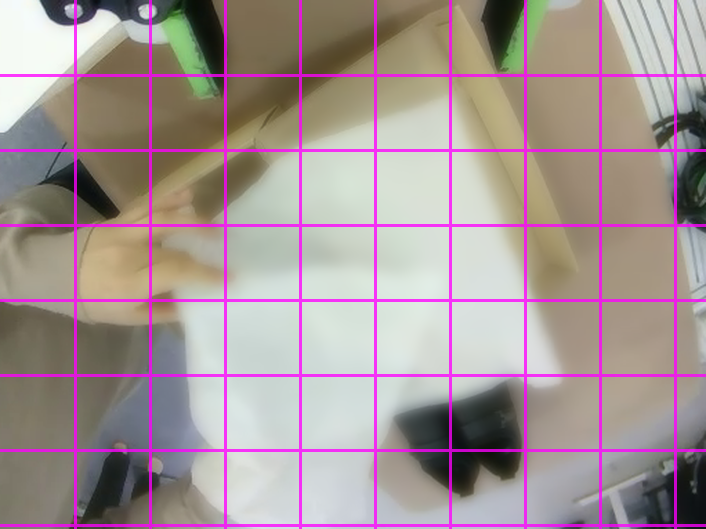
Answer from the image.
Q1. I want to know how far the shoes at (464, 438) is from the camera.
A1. 72.1 centimeters

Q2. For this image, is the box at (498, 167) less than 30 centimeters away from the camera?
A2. No

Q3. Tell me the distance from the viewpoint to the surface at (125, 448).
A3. 195.0 centimeters

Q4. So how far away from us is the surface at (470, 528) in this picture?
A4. 237.9 centimeters

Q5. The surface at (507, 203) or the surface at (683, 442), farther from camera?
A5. The surface at (683, 442)

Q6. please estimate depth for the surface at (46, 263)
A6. 31.9 centimeters

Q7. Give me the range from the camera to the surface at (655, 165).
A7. 54.4 centimeters

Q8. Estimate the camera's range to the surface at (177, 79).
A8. 48.4 centimeters

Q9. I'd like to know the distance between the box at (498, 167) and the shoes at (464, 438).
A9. 41.5 centimeters

